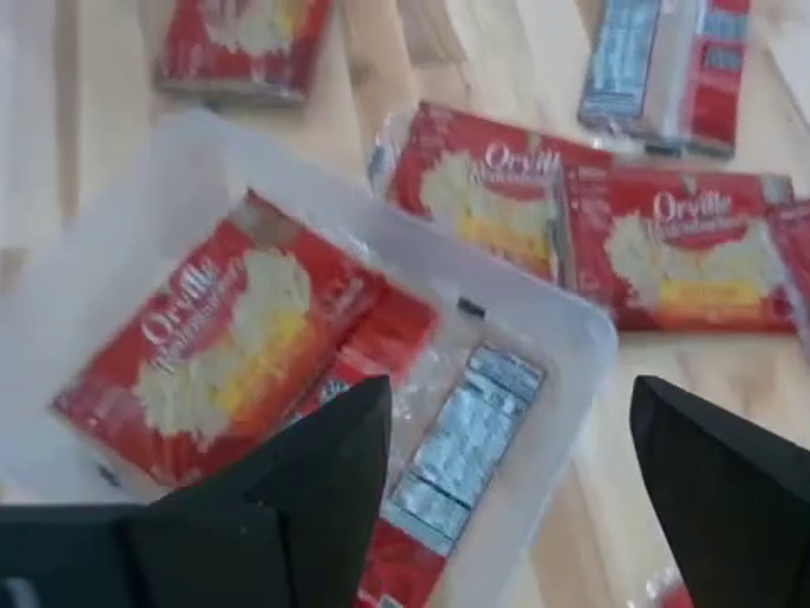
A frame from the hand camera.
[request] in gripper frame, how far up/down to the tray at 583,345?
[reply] Shift 2.9 inches down.
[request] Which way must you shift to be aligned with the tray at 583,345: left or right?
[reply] Right, I think.
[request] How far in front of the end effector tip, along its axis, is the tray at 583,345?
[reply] That'd be 7.4 inches.
